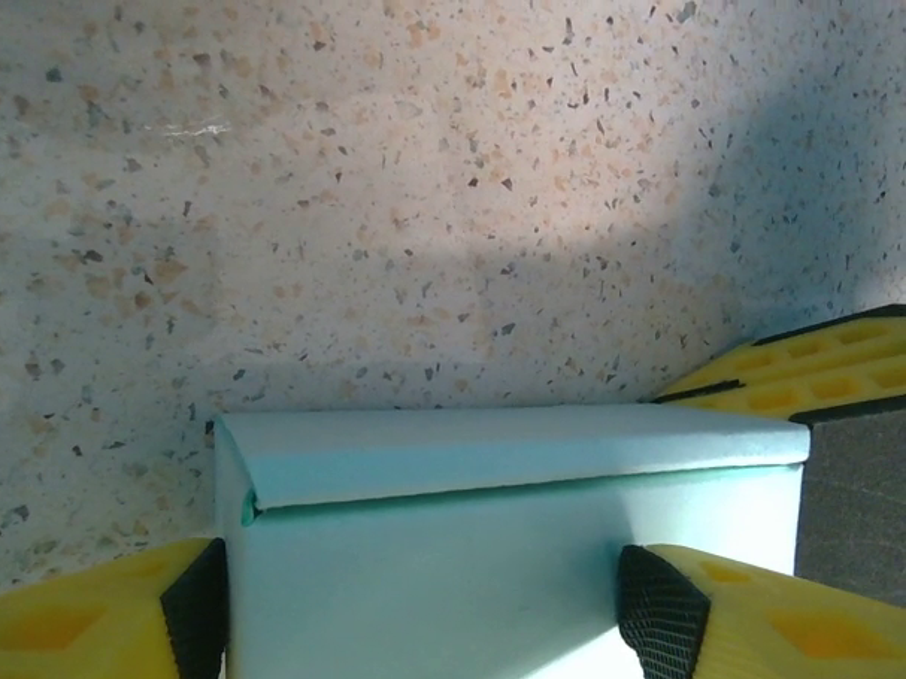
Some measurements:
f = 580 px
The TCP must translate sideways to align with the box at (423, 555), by 2 millimeters left.
